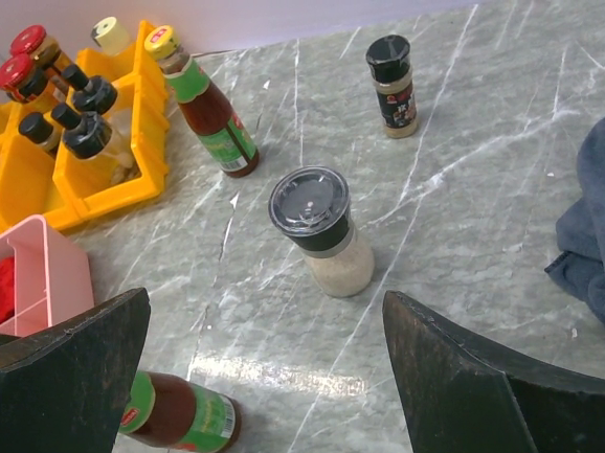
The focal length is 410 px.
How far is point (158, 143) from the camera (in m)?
0.57
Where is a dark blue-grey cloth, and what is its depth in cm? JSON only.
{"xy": [578, 271], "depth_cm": 33.1}
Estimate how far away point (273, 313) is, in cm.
42.1
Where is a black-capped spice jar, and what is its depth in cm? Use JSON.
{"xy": [387, 57], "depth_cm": 38.2}
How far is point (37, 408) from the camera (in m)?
0.08
